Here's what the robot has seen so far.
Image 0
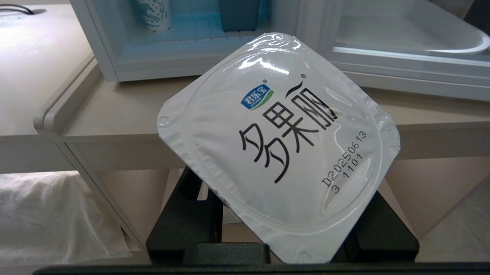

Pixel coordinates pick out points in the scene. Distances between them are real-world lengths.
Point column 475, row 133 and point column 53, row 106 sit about 70.8 centimetres from each other.
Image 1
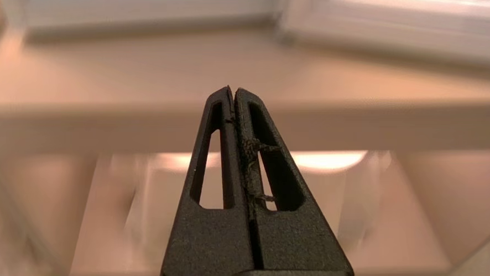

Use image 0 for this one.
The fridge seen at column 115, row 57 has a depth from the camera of 43.8 centimetres.
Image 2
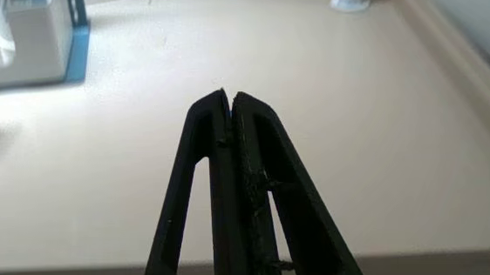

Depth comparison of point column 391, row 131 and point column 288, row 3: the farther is point column 288, row 3.
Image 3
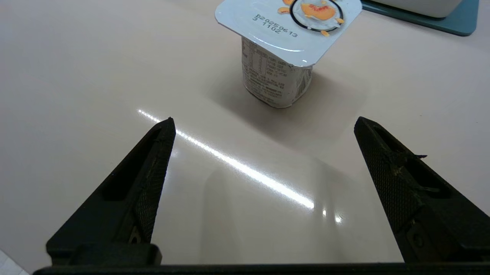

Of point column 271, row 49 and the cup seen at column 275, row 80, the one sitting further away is the cup seen at column 275, row 80.
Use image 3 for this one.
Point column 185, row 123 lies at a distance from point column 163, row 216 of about 6.5 centimetres.
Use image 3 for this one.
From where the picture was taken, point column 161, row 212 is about 15.3 centimetres away.
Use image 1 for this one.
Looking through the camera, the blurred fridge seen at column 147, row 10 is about 45.6 centimetres away.
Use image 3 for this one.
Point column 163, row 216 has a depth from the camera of 15.2 centimetres.
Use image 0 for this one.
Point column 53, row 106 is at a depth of 39.5 centimetres.
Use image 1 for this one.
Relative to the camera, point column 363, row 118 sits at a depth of 43.8 centimetres.
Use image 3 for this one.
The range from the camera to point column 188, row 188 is 15.9 centimetres.
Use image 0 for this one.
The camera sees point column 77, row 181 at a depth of 67.2 centimetres.
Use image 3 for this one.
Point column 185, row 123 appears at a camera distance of 17.9 centimetres.
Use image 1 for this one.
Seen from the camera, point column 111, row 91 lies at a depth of 39.7 centimetres.
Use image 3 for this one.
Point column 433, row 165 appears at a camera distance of 16.0 centimetres.
